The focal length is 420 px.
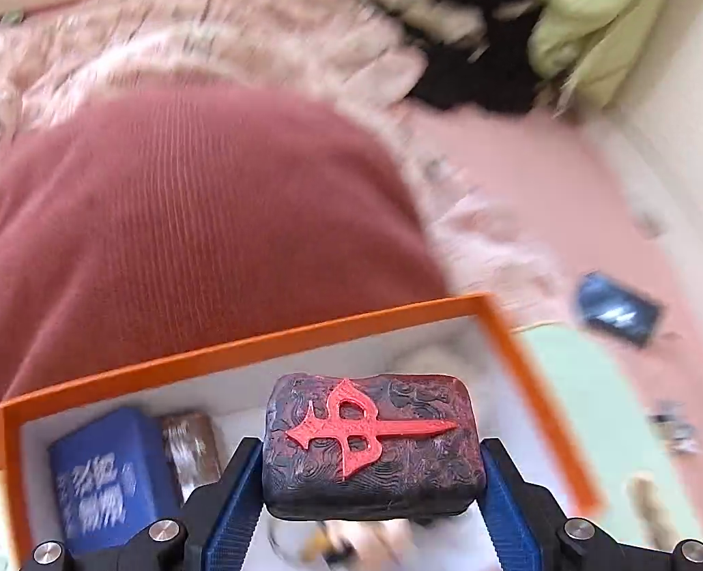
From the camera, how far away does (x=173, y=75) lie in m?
0.386

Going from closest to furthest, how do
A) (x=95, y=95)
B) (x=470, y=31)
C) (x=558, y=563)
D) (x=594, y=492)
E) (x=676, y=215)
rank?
(x=558, y=563) < (x=594, y=492) < (x=95, y=95) < (x=676, y=215) < (x=470, y=31)

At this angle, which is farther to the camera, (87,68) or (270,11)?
(270,11)

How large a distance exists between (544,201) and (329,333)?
0.595 m

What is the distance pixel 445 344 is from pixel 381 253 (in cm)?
6.2

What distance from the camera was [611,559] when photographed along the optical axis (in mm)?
54

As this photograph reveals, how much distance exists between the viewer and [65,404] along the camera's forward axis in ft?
0.463

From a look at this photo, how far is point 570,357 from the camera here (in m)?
0.287

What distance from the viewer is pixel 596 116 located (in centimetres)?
87.1

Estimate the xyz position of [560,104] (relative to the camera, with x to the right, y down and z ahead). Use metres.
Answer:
(0.471, -0.433, 0.822)

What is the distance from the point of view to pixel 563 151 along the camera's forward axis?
0.811 m

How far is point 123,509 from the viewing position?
0.133m

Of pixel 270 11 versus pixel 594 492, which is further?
pixel 270 11

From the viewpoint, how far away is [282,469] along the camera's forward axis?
0.307ft

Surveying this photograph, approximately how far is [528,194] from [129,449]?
26.20 inches

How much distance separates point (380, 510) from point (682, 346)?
742 mm

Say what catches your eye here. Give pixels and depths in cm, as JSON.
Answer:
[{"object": "dark red pillow", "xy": [179, 224], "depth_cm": 18.1}, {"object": "orange box", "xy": [248, 348], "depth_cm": 16.9}, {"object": "red character", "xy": [373, 445], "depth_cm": 9.7}]

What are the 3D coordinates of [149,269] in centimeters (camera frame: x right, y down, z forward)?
(-9.1, -0.9, 17.3)
